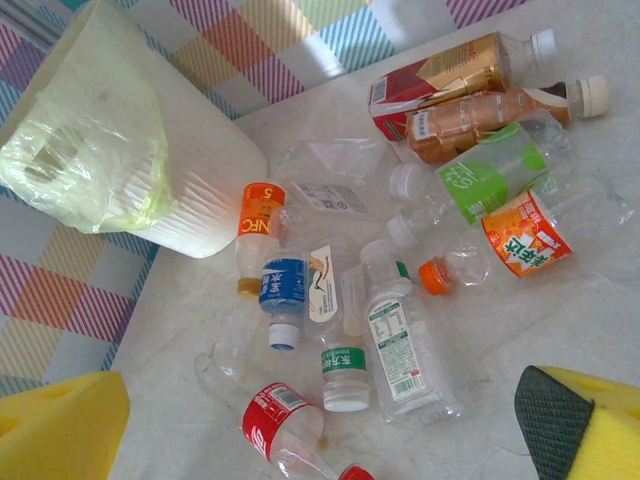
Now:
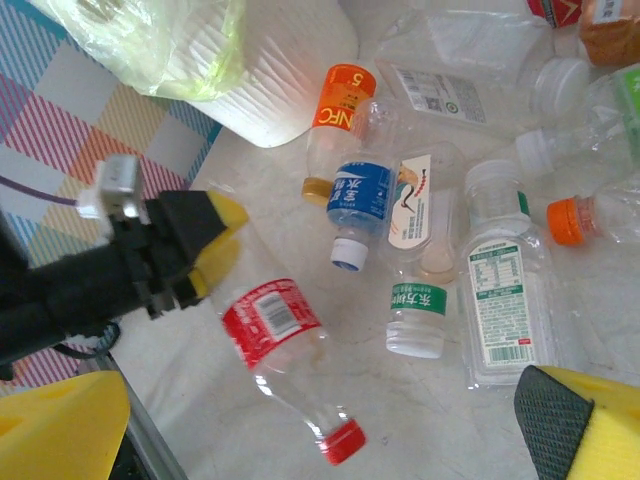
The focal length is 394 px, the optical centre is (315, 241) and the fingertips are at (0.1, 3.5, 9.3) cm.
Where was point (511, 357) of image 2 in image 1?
[409, 387]
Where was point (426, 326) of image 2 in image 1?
[352, 381]
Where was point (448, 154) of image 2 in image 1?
[344, 241]
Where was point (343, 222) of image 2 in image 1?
[275, 310]
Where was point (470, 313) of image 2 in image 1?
[377, 361]
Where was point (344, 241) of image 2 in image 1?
[277, 326]
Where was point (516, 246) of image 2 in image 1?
[398, 302]
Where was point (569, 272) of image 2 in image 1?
[447, 315]
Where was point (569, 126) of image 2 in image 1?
[417, 209]
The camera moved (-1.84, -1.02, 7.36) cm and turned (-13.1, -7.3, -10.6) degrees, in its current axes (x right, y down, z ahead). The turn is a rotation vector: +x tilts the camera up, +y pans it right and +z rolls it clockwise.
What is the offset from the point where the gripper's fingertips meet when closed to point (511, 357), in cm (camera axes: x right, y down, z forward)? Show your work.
In image 1: (409, 387)
Lens distortion: small
Without the rotation = (409, 387) rotated by (13.1, 7.3, 10.6) degrees = (436, 313)
Parallax in x = 436 - 511 = -75 px
Pixels from centre = 436 - 315 = 121 px
Depth = (focal length * move right - pixels from centre * move ahead) / parallax = (394 * (-1.84) - 121 * 7.36) / (-75) = (-724.96 - 890.56) / (-75) = -1615.52 / (-75) = 21.5 cm
Right of the camera ≈ 10.8 cm
Down from the camera ≈ 6.4 cm
Offset = (right, down, depth) - fingertips = (10.8, 6.4, 21.5) - (0.1, 3.5, 9.3) = (10.7, 2.9, 12.2) cm
Is that point where the fingertips would close? no
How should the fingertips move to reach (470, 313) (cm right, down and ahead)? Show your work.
In image 1: (377, 361)
Lens distortion: small
Without the rotation = (377, 361) rotated by (13.1, 7.3, 10.6) degrees = (411, 283)
Parallax in x = 411 - 470 = -59 px
Pixels from centre = 411 - 315 = 96 px
Depth = (focal length * move right - pixels from centre * move ahead) / parallax = (394 * (-1.84) - 96 * 7.36) / (-59) = (-724.96 - 706.56) / (-59) = -1431.52 / (-59) = 24.3 cm
Right of the camera = (x - centre x) * depth / focal length = (470 - 315) * 24.3 / 394 = 9.6 cm
Down from the camera = (y - centre y) * depth / focal length = (313 - 241) * 24.3 / 394 = 4.4 cm
Offset = (right, down, depth) - fingertips = (9.6, 4.4, 24.3) - (0.1, 3.5, 9.3) = (9.5, 0.9, 15.0) cm
Is that point where the fingertips would close? no
